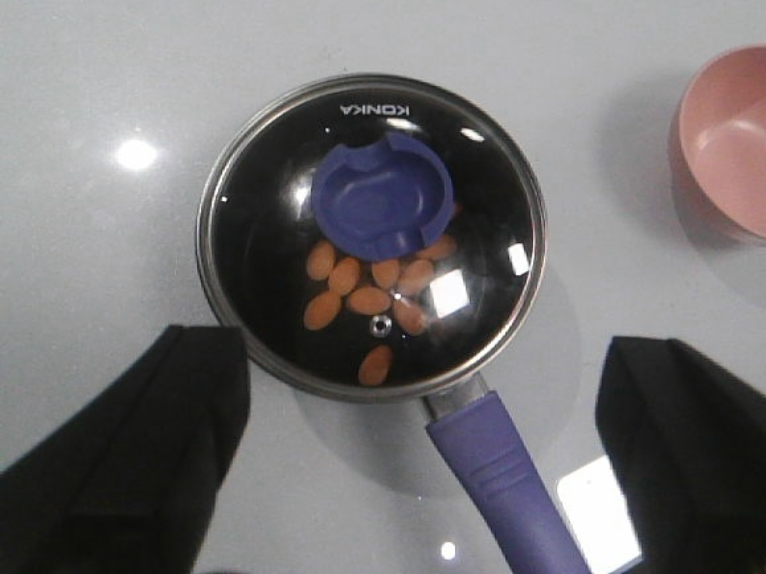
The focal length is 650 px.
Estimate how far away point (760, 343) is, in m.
0.42
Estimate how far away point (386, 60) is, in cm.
45.0
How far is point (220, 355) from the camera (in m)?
0.10
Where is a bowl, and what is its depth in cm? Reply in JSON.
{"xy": [760, 123], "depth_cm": 44.3}
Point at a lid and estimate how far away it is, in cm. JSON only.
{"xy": [372, 220], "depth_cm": 27.8}
